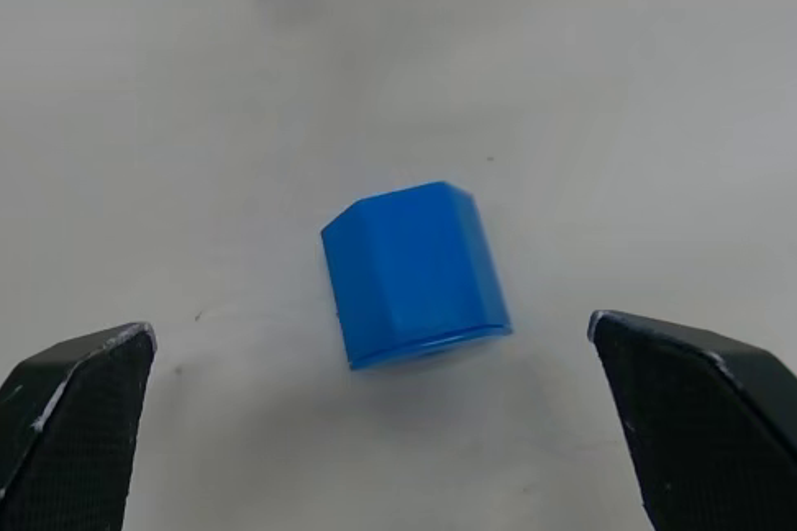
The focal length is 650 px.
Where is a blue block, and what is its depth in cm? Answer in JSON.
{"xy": [409, 259], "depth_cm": 11.5}
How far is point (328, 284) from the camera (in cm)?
13.6
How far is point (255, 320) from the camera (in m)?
0.13
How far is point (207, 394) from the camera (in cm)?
12.7
